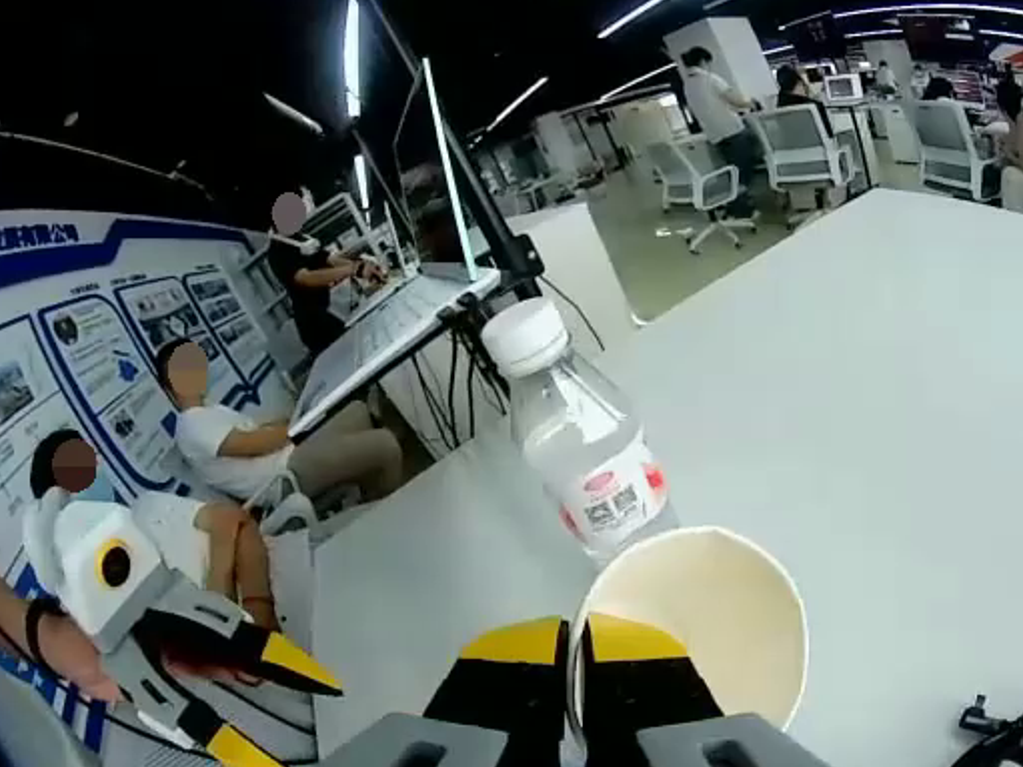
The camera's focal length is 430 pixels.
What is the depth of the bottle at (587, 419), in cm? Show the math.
True size ~ 5.0 cm
Opposite edges: (523, 455), (624, 399)
Size in the image = sqrt((624 - 523)**2 + (455 - 399)**2) = 115 px
Depth = focal length * true size / size in the image = 430 * 5.0 / 115 = 18.7 cm
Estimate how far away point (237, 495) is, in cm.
117.6
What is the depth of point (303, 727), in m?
0.226
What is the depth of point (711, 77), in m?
2.311
